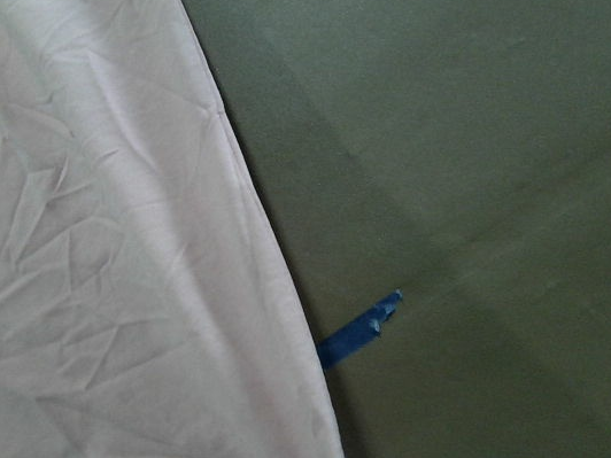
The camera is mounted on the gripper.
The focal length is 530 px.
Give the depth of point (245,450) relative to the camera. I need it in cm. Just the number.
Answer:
19.8
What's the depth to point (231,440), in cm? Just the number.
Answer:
20.2
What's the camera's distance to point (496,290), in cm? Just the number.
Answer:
19.3
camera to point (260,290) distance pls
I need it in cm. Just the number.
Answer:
20.1
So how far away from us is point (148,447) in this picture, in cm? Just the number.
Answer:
21.6
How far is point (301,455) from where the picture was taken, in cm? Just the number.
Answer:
17.9
